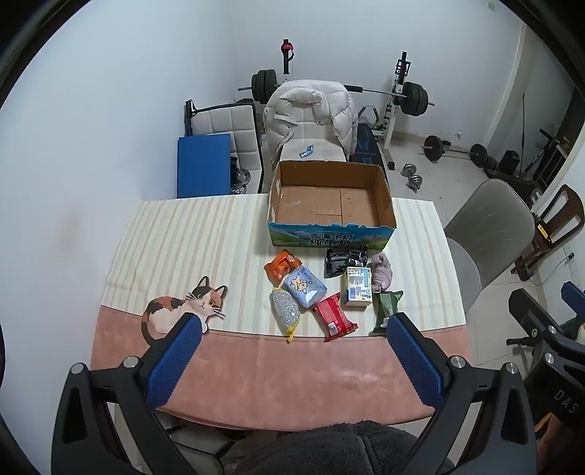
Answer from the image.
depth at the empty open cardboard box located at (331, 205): 0.687 meters
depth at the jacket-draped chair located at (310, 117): 1.258 meters
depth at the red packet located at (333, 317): 0.489 meters
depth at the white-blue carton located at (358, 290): 0.508 meters
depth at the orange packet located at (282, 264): 0.557 meters
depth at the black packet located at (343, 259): 0.576 meters
